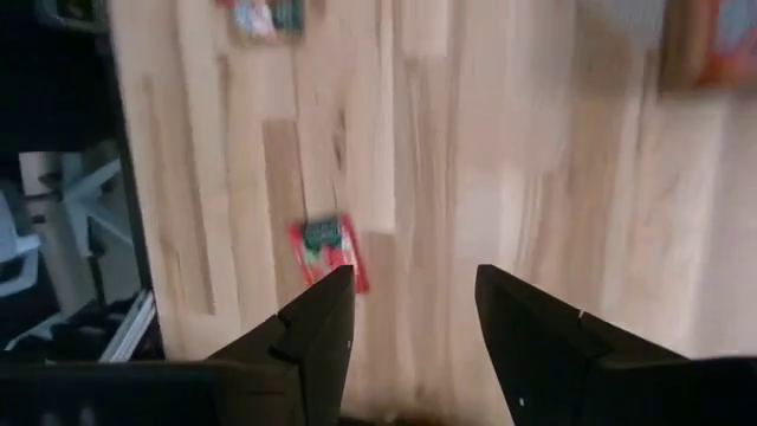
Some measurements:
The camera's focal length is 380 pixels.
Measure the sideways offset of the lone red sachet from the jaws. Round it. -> Left: 7 centimetres.
